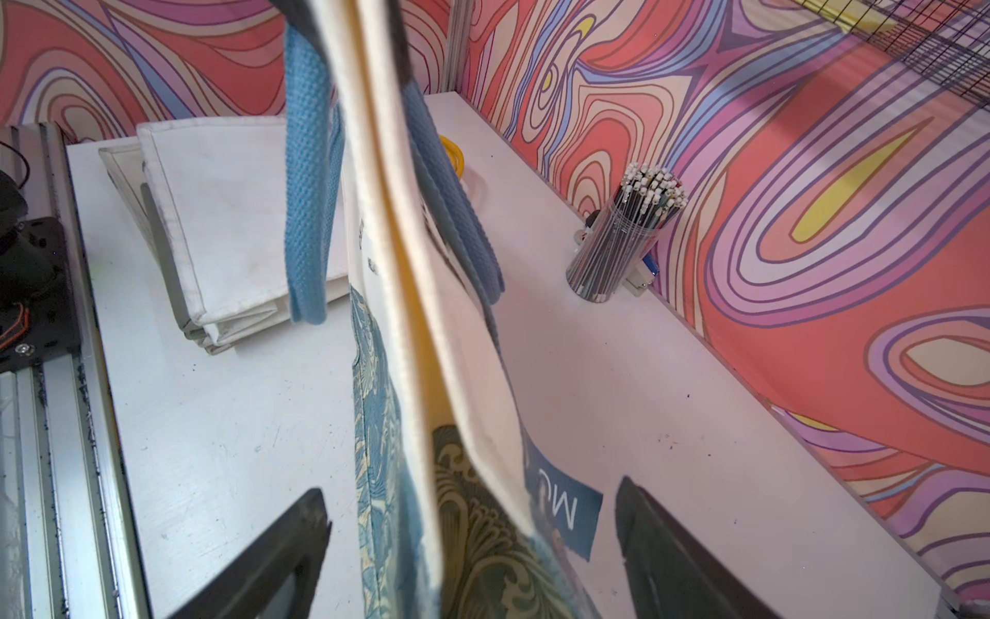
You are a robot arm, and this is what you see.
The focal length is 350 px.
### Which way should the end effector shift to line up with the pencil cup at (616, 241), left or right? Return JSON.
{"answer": "right"}

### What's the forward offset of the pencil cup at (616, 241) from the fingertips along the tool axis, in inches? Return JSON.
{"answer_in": 15.8}

